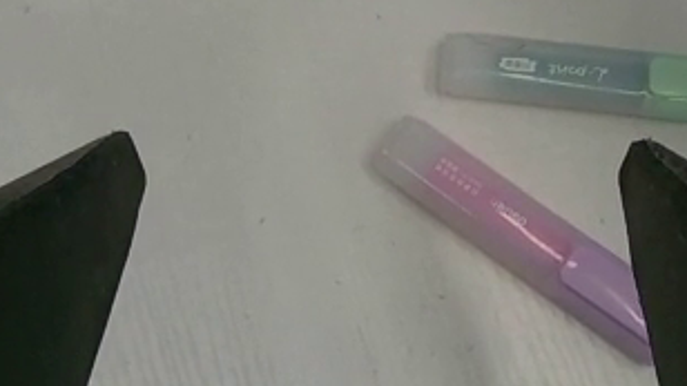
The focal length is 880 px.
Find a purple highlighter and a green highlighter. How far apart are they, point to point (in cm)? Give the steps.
Purple highlighter: at (482, 206), depth: about 29.5 cm
Green highlighter: at (476, 68), depth: about 31.4 cm
Gap in the image plane: about 4.7 cm
Depth gap = 31.4 - 29.5 = 1.9 cm
Total distance = sqrt(gap in the image plane^2 + depth gap^2) = sqrt(4.7^2 + 1.9^2) = 5.1 cm
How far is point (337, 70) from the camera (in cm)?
32.5
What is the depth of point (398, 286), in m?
0.298
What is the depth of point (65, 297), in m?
0.121
